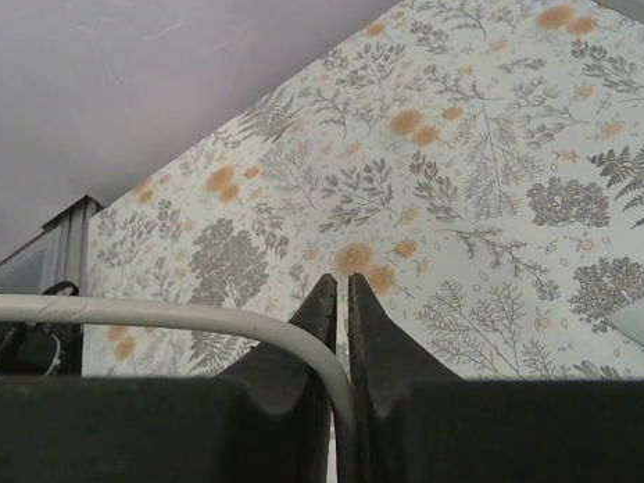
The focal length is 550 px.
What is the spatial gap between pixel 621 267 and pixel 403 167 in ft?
0.796

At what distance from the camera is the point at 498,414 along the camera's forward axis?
32 mm

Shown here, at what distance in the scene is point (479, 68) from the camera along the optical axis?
59.5 centimetres

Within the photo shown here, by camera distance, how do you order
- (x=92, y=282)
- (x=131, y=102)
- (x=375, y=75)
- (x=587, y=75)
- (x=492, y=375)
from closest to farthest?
(x=492, y=375), (x=587, y=75), (x=375, y=75), (x=92, y=282), (x=131, y=102)

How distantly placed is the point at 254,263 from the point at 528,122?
31.6 cm

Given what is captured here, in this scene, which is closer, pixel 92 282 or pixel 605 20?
pixel 605 20

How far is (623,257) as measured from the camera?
1.283ft

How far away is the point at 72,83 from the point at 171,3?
180 mm

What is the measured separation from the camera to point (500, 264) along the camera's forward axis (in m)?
0.441

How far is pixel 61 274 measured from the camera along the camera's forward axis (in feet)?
2.602

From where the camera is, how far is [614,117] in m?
0.465

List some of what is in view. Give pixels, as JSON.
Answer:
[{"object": "thin grey cable", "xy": [181, 318]}]

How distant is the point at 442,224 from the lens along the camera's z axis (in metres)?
0.496

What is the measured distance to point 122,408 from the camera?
34 mm

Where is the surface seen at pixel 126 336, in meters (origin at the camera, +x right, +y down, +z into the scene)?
(-0.221, 0.108, 0.635)

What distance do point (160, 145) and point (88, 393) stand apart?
87.1cm

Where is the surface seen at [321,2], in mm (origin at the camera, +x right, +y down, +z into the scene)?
(-1, -350, 781)

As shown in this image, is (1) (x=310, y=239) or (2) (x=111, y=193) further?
(2) (x=111, y=193)
